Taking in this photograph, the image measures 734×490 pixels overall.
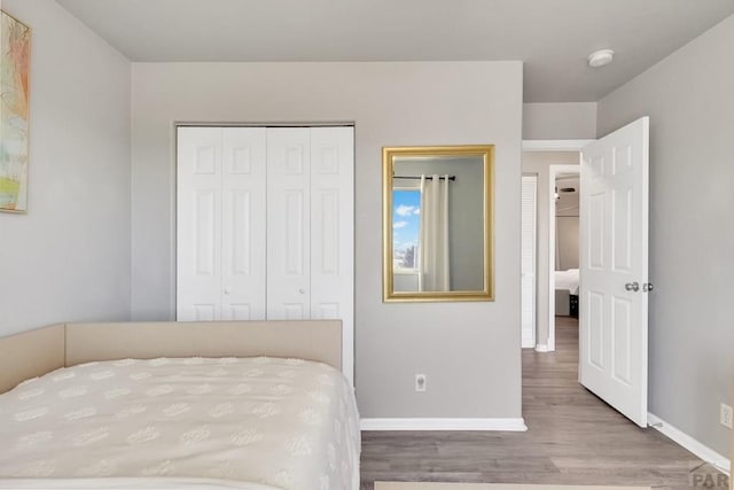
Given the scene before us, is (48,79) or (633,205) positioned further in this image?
(633,205)

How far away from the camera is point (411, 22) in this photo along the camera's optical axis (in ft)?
6.71

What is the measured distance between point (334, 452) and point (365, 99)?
2.09 meters

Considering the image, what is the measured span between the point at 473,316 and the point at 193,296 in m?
1.88

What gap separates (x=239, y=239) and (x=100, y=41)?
54.9 inches

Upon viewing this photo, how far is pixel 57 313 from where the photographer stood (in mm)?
1911

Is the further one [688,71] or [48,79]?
[688,71]

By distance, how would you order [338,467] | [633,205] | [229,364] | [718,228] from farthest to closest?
1. [633,205]
2. [718,228]
3. [229,364]
4. [338,467]

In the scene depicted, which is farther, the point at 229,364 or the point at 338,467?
the point at 229,364

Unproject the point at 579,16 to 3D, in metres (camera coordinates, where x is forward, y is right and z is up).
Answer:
(1.99, 1.12, 1.20)

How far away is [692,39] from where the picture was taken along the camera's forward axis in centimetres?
222

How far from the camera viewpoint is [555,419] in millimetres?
2625

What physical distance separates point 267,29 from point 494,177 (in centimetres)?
163

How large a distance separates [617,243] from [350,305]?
192 centimetres

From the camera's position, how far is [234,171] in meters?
2.54

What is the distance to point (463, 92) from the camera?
8.20 ft

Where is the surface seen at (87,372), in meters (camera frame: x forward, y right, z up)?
(1.58, -1.17, -0.53)

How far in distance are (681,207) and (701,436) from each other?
135 centimetres

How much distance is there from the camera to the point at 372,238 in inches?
99.5

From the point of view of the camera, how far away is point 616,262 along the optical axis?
268cm

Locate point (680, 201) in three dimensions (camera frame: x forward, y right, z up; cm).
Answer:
(235, 195, 27)

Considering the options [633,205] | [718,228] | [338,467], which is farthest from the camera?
[633,205]

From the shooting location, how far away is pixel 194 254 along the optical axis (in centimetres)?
254
